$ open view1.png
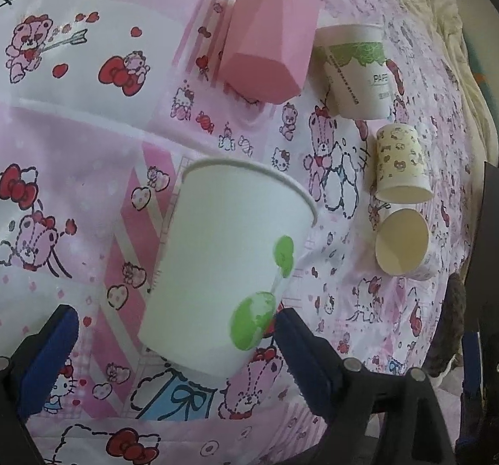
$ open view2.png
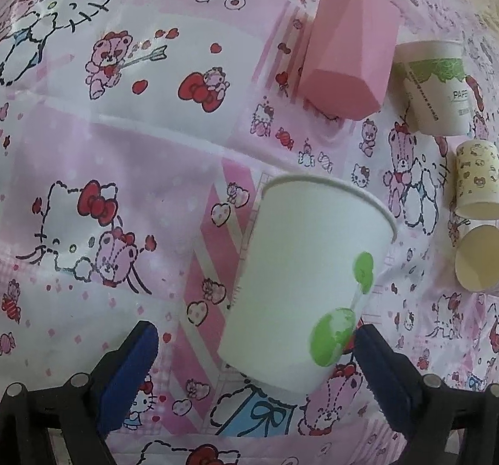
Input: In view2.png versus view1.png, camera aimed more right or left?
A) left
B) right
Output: A) left
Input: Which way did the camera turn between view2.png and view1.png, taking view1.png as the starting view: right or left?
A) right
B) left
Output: B) left
